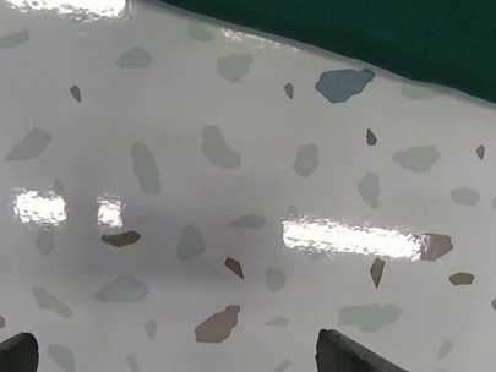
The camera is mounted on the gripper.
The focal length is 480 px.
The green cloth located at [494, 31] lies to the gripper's right.
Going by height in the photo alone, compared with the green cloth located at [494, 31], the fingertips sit lower.
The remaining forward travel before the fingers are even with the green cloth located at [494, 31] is 0.079m.
